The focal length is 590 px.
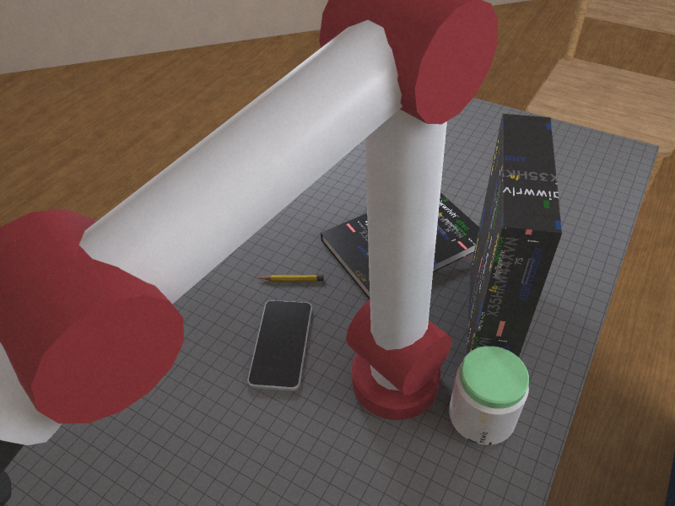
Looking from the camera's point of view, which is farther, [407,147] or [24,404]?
[407,147]

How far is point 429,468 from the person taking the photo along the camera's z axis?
27.76 inches

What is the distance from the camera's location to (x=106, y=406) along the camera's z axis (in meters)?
0.34

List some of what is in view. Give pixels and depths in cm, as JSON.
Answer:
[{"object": "phone", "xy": [281, 346], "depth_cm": 82.2}, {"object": "box", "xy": [515, 234], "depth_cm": 58.9}, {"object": "jar", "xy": [488, 395], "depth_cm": 65.8}, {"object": "pencil", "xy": [294, 277], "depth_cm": 90.9}]

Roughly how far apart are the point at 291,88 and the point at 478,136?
85.9 cm

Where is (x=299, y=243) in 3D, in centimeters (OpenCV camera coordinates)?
(-6.2, -1.6, 97.3)

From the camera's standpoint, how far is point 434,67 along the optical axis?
15.21 inches

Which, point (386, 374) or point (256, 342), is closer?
point (386, 374)

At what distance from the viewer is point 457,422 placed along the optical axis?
28.33 inches

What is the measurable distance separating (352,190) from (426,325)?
1.453ft

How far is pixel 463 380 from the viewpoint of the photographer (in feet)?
2.21

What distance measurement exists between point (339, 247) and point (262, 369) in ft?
0.79

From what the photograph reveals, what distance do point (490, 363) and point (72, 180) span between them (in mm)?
2169

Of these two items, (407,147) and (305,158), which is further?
(407,147)

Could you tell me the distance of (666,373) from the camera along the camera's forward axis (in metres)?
1.71

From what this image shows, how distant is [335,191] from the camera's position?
3.483 feet

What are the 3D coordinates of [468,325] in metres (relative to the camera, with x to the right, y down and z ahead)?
(0.186, 0.103, 0.835)

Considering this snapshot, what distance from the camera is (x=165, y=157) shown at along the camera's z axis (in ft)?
8.18
